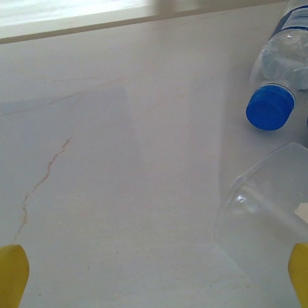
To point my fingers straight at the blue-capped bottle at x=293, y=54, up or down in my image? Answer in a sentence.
In the camera picture, the jaws need to travel toward the blue-capped bottle at x=293, y=54 by going up.

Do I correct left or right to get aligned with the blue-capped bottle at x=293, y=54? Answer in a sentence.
Aligning the TCP with the blue-capped bottle at x=293, y=54 requires a shift to the right.

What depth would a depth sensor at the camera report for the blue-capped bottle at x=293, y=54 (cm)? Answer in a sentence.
The range from the camera to the blue-capped bottle at x=293, y=54 is 19.4 centimeters.

